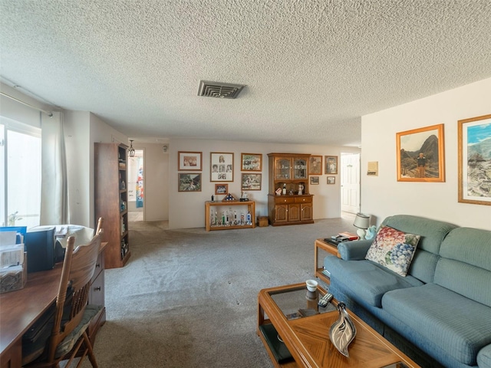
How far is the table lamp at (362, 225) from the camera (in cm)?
290.4
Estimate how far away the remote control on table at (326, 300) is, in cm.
164.6
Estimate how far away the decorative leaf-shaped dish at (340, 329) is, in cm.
124.4
